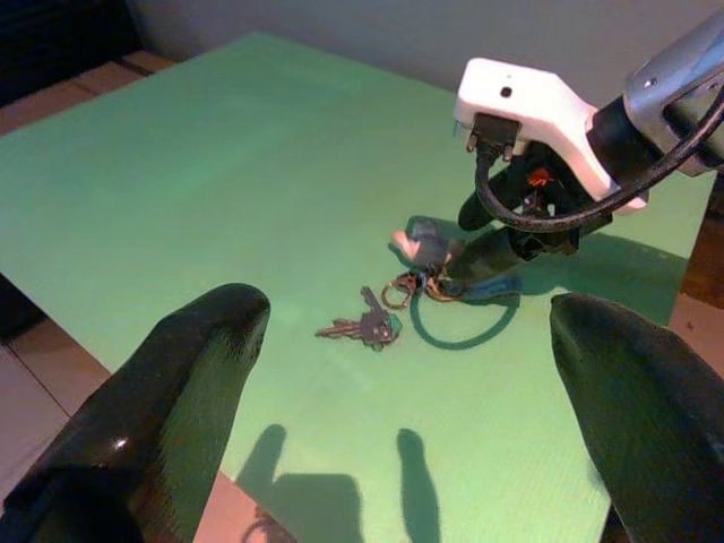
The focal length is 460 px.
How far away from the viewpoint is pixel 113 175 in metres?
0.40

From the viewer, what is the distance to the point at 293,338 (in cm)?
27.9

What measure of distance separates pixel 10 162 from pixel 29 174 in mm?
35

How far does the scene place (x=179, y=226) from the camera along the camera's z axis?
35.3 centimetres

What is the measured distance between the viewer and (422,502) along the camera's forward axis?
0.22 meters

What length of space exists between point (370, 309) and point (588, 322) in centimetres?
21.1

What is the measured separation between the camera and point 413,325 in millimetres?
284

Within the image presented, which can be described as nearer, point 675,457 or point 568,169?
point 675,457

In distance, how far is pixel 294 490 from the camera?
0.726 ft

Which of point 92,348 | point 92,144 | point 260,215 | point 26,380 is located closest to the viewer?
point 92,348

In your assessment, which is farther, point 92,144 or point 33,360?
point 33,360

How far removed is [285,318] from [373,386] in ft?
0.24

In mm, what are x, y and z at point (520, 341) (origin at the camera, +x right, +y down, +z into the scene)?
(93, 40, 276)

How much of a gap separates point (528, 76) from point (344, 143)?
24.8cm

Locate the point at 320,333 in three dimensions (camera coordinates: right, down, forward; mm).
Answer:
(-28, 35, 280)

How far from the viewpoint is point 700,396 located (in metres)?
0.06

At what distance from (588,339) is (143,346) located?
0.08 m

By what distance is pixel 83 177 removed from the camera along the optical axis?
15.81 inches

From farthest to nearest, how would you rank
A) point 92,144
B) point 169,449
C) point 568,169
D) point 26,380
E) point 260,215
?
point 26,380 > point 92,144 > point 260,215 > point 568,169 > point 169,449

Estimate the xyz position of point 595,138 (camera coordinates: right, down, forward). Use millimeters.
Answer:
(99, -60, 198)

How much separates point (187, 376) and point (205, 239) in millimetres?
297

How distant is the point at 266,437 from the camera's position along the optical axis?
0.782 feet

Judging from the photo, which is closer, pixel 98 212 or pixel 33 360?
pixel 98 212
